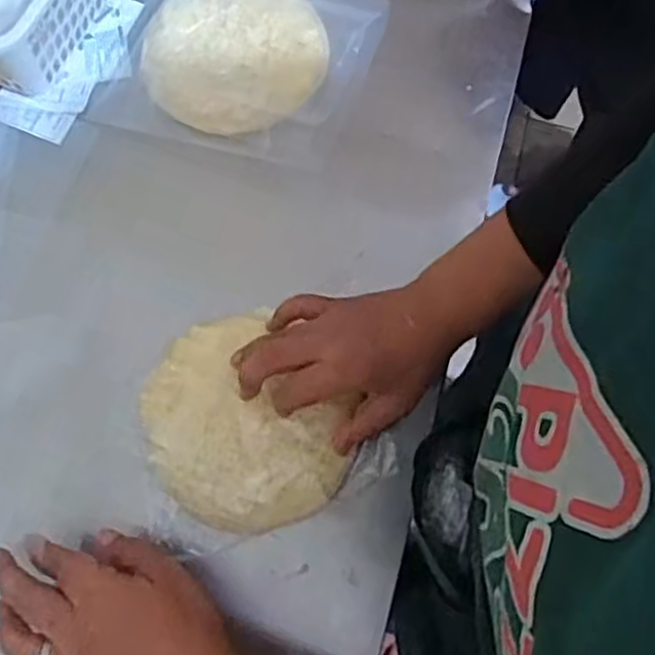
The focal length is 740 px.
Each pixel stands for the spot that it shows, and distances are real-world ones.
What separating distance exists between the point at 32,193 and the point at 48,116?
70mm

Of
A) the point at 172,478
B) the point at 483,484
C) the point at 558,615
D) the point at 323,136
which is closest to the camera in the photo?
the point at 558,615

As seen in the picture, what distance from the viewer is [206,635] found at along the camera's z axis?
0.427 m

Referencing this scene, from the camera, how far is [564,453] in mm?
252

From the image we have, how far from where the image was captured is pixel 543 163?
134.8cm

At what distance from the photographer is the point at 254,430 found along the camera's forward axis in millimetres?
509

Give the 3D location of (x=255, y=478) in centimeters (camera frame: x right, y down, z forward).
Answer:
(-4.6, 9.5, 50.7)

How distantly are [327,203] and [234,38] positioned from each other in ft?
0.540

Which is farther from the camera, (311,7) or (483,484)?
(311,7)

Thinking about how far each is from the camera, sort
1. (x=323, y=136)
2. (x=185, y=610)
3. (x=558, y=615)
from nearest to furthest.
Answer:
(x=558, y=615) → (x=185, y=610) → (x=323, y=136)

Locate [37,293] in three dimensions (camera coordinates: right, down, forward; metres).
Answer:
(-0.211, -0.027, 0.547)

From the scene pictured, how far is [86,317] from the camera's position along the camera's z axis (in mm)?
550

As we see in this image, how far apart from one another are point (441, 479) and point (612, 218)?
20.8 centimetres

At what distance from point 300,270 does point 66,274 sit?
6.85 inches

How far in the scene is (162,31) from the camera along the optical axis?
58.4 cm

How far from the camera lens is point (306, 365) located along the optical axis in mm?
471

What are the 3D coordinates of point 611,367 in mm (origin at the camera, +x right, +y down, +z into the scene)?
(92, 12, 243)

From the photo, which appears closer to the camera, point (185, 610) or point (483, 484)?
point (483, 484)

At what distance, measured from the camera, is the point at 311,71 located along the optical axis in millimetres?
576

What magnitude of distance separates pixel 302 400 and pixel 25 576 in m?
0.187

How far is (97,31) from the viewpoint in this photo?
60.8 cm

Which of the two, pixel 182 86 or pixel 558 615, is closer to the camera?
pixel 558 615

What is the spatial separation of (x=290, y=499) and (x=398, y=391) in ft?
0.354
